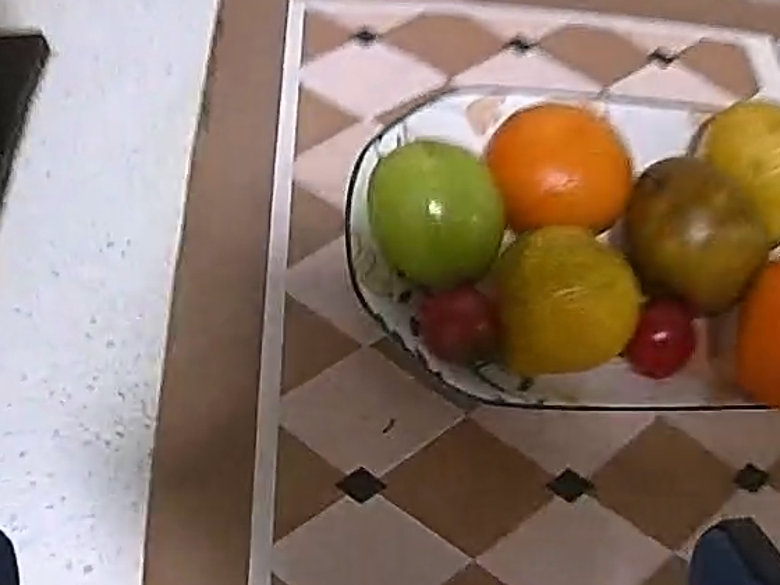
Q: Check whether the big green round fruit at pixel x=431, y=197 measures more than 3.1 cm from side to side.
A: Yes
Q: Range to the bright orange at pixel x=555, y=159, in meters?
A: The camera is 0.339 m from the bright orange at pixel x=555, y=159.
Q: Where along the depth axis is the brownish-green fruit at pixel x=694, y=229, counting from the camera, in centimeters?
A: I'd say 31.5 cm.
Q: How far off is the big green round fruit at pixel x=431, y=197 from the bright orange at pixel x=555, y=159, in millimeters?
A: About 57 mm.
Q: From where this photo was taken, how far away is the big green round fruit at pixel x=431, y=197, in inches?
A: About 12.8 in from the camera.
